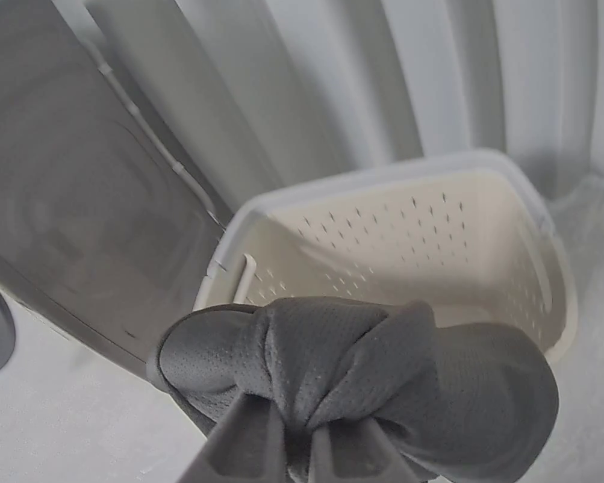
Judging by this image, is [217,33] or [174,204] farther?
[174,204]

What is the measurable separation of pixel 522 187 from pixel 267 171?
0.656 metres

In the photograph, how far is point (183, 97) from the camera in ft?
2.104

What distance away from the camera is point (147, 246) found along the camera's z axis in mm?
561

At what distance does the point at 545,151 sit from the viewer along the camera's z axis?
0.530 metres

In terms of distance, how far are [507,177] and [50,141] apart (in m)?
0.639

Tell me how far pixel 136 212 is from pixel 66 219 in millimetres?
136

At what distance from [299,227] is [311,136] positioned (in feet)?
0.966

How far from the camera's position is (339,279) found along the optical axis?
1.888 feet

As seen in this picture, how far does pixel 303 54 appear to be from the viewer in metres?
0.549

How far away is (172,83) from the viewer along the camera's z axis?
61.2 cm

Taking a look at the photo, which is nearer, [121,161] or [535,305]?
[535,305]

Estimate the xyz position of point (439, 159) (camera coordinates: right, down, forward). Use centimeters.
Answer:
(17.0, -9.6, 35.7)

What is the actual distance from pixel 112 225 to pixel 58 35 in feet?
1.162

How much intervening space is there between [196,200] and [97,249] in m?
0.259

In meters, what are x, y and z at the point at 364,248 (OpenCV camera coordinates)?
(0.099, 0.012, 0.495)

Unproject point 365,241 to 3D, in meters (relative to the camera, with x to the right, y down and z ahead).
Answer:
(0.099, 0.000, 0.482)

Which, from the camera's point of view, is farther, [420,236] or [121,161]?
[121,161]

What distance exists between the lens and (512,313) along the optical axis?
15.39 inches

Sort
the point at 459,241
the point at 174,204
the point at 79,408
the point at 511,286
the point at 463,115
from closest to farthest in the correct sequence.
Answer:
1. the point at 511,286
2. the point at 459,241
3. the point at 463,115
4. the point at 174,204
5. the point at 79,408

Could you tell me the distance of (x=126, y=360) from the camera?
511mm

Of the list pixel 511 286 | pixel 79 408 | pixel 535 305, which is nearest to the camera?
pixel 535 305

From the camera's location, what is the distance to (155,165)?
0.576 metres
